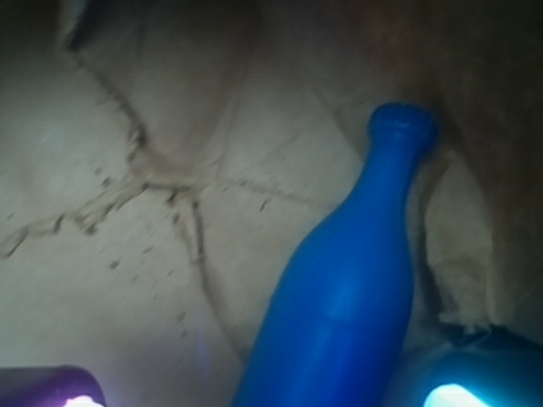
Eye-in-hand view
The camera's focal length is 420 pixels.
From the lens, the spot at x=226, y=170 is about 13.1 cm away.
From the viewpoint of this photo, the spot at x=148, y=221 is 13.0 cm away.
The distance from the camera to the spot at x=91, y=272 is 12.6 cm.
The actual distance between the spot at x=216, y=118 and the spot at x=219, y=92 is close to 0.8 cm.
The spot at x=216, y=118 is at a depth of 13.2 cm.
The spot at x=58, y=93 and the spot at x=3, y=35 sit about 2.7 cm from each other.
